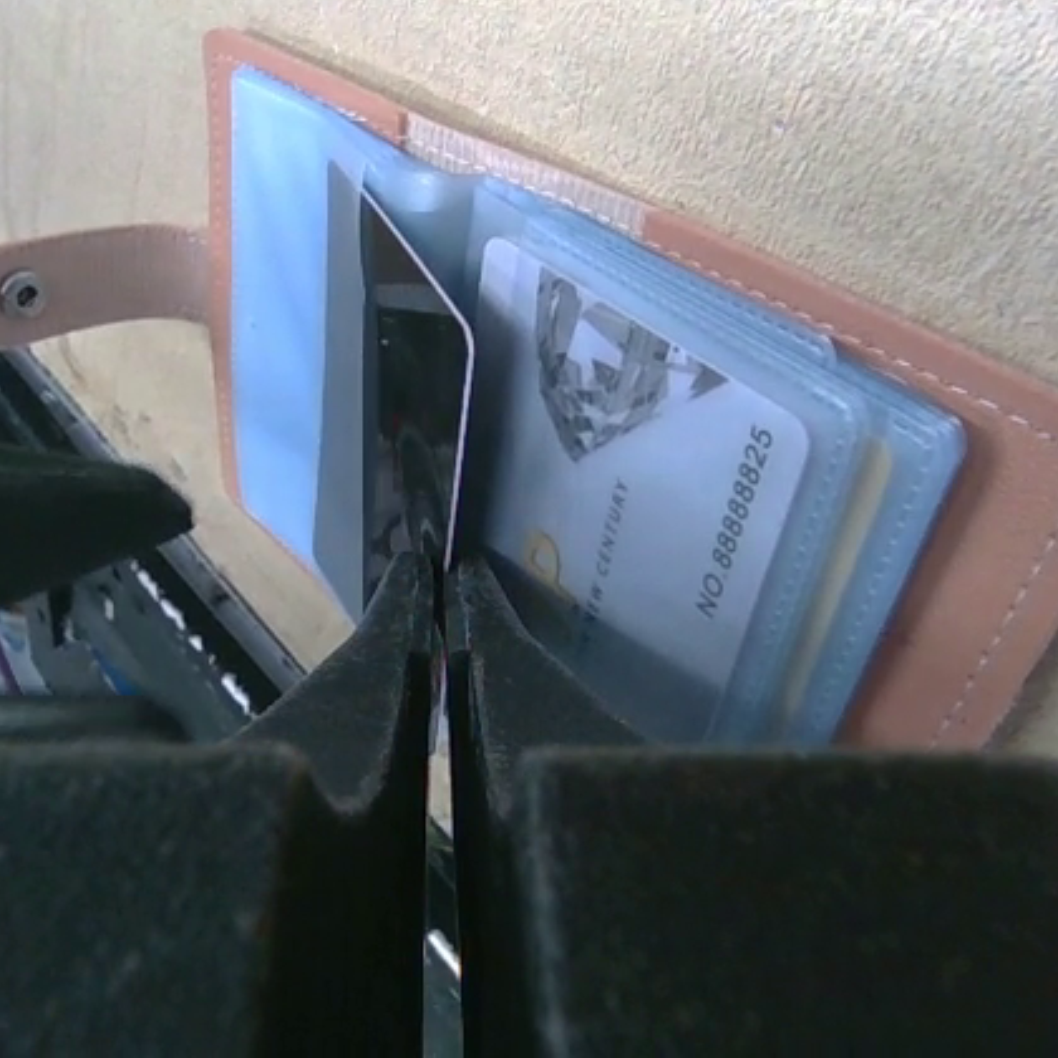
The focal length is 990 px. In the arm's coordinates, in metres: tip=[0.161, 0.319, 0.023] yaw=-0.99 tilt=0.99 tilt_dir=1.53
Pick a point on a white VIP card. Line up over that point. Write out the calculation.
White VIP card: at (643, 477)
Where the gripper would land: (442, 571)
Error right in the picture: about 0.037 m
Error up in the picture: about 0.027 m
Picture right, in the arm's axes = (cos(yaw), sin(yaw)) = (cos(-0.99), sin(-0.99)) = (0.549, -0.836)
Picture up, in the arm's axes = (-sin(yaw), cos(yaw)) = (0.836, 0.549)
Move = error right * picture right + error up * picture up = 0.037 * (0.549, -0.836) + 0.027 * (0.836, 0.549) = (0.043, -0.016) m
New position = tip + move = (0.161, 0.319) + (0.043, -0.016) = (0.204, 0.303) m
Length of the move = sqrt(0.043^2 + (-0.016)^2) = 0.046 m
Already lined up (within 0.02 m)? 0.046 >= 0.02, so no
